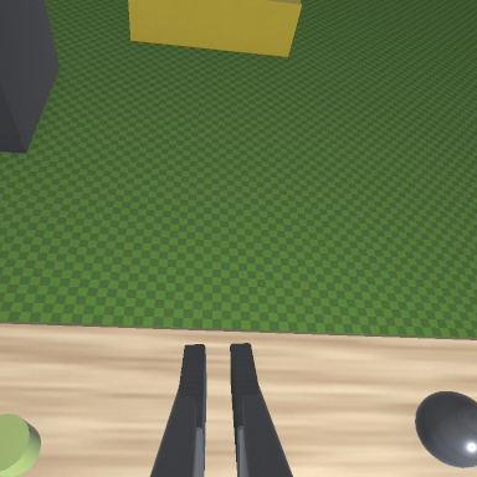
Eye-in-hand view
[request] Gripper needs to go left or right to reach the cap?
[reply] The cap? left.
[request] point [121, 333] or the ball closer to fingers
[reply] closer: point [121, 333]
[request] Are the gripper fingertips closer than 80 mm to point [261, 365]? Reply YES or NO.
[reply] YES
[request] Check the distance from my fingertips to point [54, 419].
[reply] Point [54, 419] is 65 mm away.
